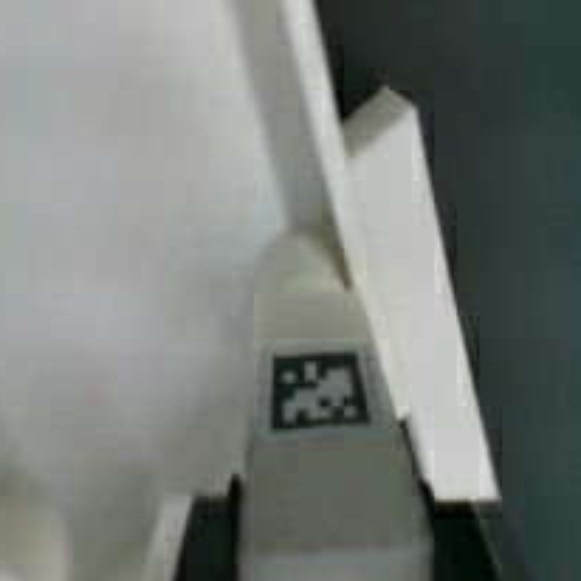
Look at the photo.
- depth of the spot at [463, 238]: 16.5cm.
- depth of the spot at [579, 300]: 17.6cm.
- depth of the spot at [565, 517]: 19.7cm.
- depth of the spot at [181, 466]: 16.9cm.
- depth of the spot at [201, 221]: 15.1cm.
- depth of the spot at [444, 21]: 14.9cm.
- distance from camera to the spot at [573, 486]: 19.4cm.
